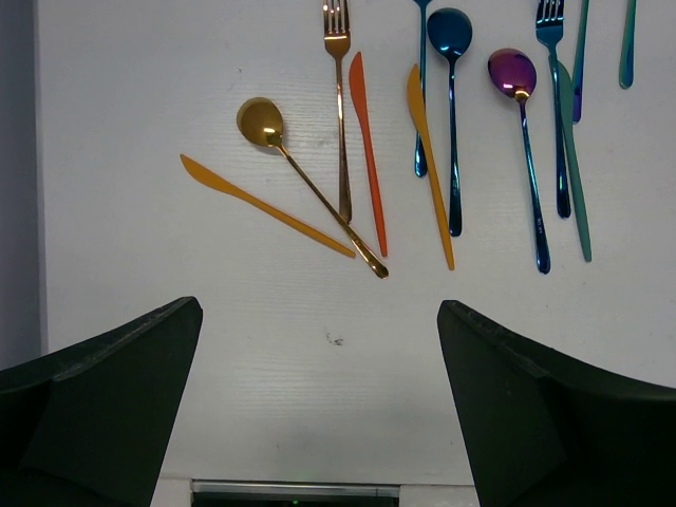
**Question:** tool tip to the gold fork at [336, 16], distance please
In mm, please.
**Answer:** approximately 323 millimeters

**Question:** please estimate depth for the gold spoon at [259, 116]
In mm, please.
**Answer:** approximately 372 millimeters

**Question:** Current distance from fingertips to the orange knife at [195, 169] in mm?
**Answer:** approximately 284 millimeters

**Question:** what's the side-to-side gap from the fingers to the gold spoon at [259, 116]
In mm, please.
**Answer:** left 63 millimeters

